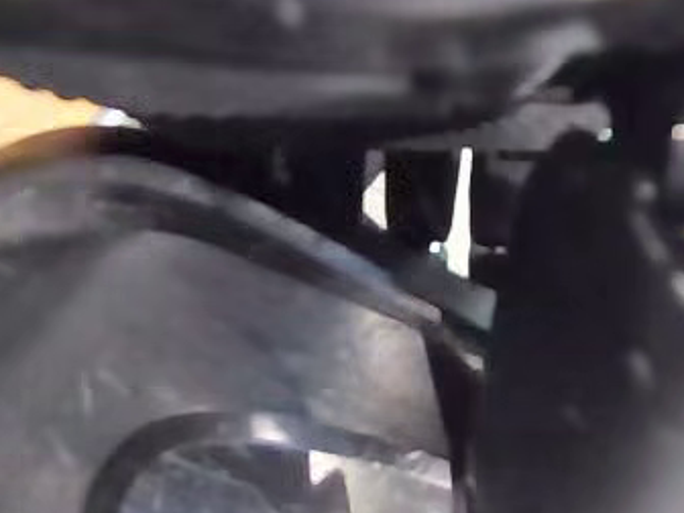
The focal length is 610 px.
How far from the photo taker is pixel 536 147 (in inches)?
2.85

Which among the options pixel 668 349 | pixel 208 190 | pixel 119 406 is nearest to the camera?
pixel 668 349

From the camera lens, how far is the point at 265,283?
9.3cm

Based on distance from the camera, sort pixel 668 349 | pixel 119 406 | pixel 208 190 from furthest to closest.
pixel 119 406, pixel 208 190, pixel 668 349

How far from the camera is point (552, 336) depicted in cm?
5.2

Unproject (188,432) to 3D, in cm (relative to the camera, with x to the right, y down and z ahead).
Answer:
(-2.6, 3.0, 10.3)

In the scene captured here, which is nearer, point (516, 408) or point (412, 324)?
point (516, 408)

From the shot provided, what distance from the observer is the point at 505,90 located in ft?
0.174

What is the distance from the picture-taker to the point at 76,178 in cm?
8.1

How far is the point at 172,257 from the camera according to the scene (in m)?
0.093

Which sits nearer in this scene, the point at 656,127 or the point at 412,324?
the point at 656,127

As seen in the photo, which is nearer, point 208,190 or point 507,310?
point 507,310

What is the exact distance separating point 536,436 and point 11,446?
0.297ft

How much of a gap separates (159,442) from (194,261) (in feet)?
0.112

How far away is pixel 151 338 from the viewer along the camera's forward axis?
0.322 feet

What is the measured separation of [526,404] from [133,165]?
56mm

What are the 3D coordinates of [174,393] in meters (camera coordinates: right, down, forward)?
(-0.027, 0.023, 0.101)

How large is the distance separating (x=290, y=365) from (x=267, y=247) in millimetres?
21

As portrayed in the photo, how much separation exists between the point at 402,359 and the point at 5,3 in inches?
2.60

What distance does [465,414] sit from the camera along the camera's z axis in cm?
8.8

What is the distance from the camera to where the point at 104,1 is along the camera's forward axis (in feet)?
0.157

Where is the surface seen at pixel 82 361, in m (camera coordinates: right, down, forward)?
(-0.042, 0.017, 0.101)

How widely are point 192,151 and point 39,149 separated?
0.061 feet
